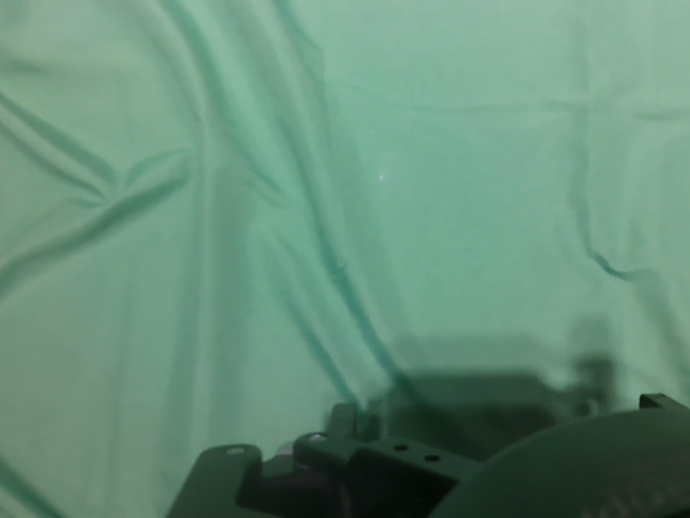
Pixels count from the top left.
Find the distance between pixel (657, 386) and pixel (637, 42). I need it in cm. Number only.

22.4

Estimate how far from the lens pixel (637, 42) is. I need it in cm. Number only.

41.2

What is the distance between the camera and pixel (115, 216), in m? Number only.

0.435

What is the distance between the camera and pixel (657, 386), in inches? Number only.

16.4

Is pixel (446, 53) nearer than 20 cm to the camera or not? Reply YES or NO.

NO

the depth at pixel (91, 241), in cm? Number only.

43.7

